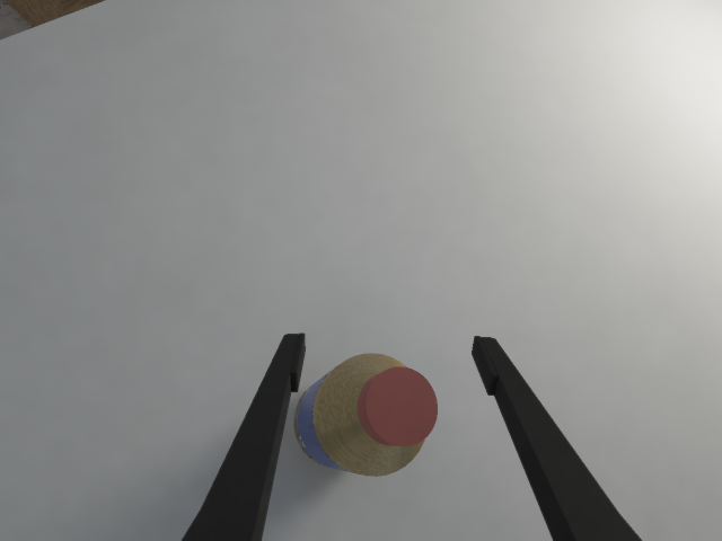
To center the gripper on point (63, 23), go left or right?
left
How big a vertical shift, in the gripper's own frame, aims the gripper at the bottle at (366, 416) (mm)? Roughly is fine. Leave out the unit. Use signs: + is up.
-54
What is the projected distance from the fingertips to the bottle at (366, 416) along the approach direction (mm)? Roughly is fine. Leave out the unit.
27
